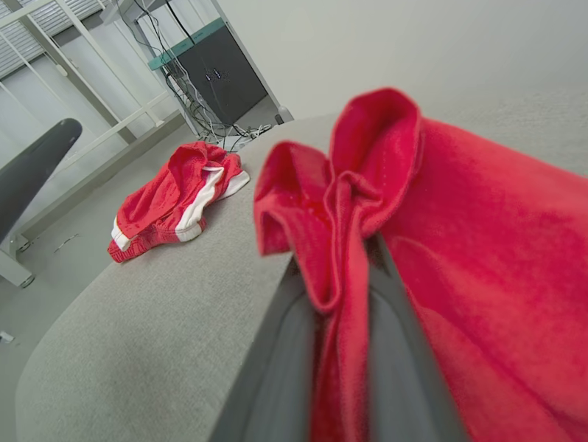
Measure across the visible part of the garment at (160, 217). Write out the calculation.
Actual size ~ 18.0 cm
Edge pixels: (116, 260), (228, 153)
Size in the image = sqrt((228 - 116)**2 + (260 - 153)**2) = 155 px
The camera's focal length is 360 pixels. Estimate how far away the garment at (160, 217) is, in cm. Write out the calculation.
Depth = focal length * actual size / size in the image = 360 * 18.0 / 155 = 41.8 cm
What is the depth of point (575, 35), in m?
0.493
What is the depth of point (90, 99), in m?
2.657
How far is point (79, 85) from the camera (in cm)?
259.0
